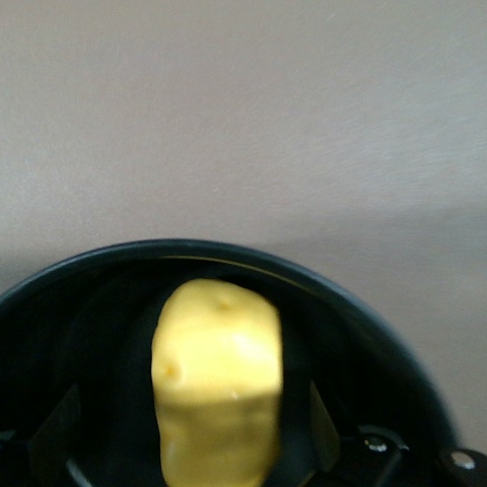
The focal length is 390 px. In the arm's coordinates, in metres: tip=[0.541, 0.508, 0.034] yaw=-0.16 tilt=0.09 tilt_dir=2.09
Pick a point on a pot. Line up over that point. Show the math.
Pot: at (27, 305)
Spot straight below the gripper: (195, 388)
Error right in the picture ≈ -0.069 m
Error up in the picture ≈ 0.037 m
Picture right, in the arm's axes = (cos(yaw), sin(yaw)) = (cos(-0.16), sin(-0.16)) = (0.987, -0.159)
Picture up, in the arm's axes = (-sin(yaw), cos(yaw)) = (0.159, 0.987)
Move = error right × picture right + error up × picture up = -0.069 × (0.987, -0.159) + 0.037 × (0.159, 0.987) = (-0.062, 0.047) m
Goal = tip + move = (0.541, 0.508) + (-0.062, 0.047) = (0.479, 0.555) m
Length of the move = √((-0.062)² + 0.047²) = 0.078 m
Lined up already (within 0.02 m)? 0.078 ≥ 0.02, so no
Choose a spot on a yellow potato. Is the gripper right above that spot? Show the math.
Yellow potato: at (217, 380)
Spot straight below the gripper: (195, 388)
Error right in the picture ≈ 0.010 m
Error up in the picture ≈ 0.011 m
Picture right, in the arm's axes = (cos(yaw), sin(yaw)) = (cos(-0.16), sin(-0.16)) = (0.987, -0.159)
Picture up, in the arm's axes = (-sin(yaw), cos(yaw)) = (0.159, 0.987)
Move = error right × picture right + error up × picture up = 0.010 × (0.987, -0.159) + 0.011 × (0.159, 0.987) = (0.012, 0.009) m
Goal = tip + move = (0.541, 0.508) + (0.012, 0.009) = (0.553, 0.517) m
Length of the move = √(0.012² + 0.009²) = 0.015 m
Lined up (within 0.02 m)? 0.015 < 0.02, so yes
